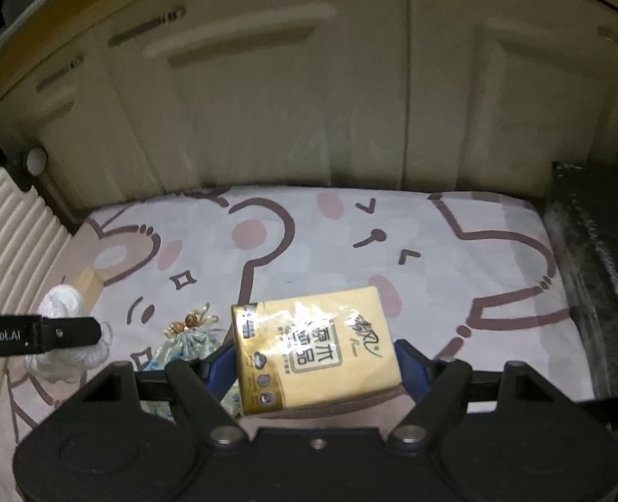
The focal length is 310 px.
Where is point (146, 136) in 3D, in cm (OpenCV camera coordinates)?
(-22.3, -15.9, 36.9)

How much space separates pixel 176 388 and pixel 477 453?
0.238 feet

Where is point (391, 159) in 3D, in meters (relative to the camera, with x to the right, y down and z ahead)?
(0.097, -0.111, 0.355)

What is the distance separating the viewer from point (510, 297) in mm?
264

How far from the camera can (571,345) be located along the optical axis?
217 millimetres

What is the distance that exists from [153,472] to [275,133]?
360 mm

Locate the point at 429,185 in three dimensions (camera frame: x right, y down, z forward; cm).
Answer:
(15.2, -8.5, 37.5)

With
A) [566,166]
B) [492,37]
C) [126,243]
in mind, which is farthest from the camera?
[126,243]

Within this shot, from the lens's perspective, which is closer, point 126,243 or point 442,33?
point 442,33

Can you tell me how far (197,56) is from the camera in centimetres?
27.9

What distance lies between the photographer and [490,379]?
0.253ft

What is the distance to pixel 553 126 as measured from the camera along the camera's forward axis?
0.865ft

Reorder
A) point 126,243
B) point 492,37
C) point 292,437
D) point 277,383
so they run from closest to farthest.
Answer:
point 292,437
point 277,383
point 492,37
point 126,243

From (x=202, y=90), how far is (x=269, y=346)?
0.314 metres

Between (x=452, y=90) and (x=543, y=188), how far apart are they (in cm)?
19.4

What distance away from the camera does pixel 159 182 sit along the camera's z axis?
17.07 inches

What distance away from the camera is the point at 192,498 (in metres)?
0.036

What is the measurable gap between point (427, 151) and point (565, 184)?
0.562 feet

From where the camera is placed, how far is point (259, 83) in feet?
0.991

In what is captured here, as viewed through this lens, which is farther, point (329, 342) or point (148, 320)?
point (148, 320)

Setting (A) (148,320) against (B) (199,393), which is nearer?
(B) (199,393)

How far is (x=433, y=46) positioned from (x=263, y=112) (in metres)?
0.197

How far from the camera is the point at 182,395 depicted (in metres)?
0.068
